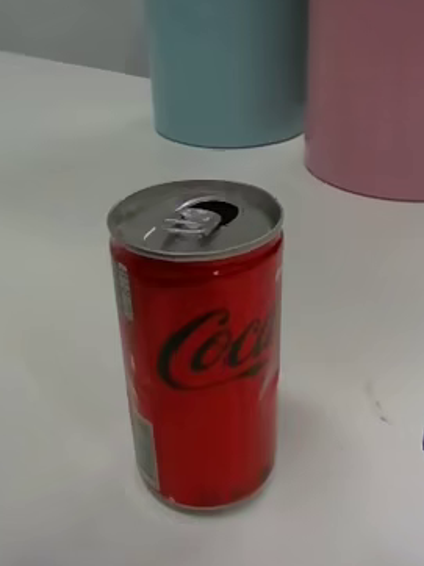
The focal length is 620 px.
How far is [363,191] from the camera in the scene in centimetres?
44.1

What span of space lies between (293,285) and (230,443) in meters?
0.158

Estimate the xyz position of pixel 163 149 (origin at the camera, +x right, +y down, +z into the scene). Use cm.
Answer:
(-4.3, -11.8, 53.7)

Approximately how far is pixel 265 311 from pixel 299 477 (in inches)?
3.20

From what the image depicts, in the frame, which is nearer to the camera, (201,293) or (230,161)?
(201,293)

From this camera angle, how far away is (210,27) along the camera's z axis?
481 millimetres

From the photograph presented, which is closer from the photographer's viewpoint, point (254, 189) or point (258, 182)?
point (254, 189)

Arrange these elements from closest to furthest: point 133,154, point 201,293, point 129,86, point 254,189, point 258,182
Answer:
1. point 201,293
2. point 254,189
3. point 258,182
4. point 133,154
5. point 129,86

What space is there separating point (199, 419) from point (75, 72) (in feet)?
2.369

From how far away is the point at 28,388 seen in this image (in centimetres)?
27.3

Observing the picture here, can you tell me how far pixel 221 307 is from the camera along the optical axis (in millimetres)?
170

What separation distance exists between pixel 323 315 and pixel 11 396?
0.156 meters

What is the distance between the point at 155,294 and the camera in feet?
0.554

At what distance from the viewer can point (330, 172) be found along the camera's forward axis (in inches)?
17.92

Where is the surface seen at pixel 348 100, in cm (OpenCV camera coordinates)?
(9.3, -12.5, 41.8)

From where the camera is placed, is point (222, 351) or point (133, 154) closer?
point (222, 351)

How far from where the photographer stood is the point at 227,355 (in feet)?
0.586

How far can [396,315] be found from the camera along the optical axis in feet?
1.038

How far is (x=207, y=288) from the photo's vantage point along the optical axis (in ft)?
0.544

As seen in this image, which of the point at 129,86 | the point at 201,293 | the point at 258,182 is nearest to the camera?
the point at 201,293

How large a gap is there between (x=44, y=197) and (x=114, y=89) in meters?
0.316

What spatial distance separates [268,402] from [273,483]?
1.63 inches

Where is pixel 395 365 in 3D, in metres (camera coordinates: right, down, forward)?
(0.083, 0.037, 0.282)
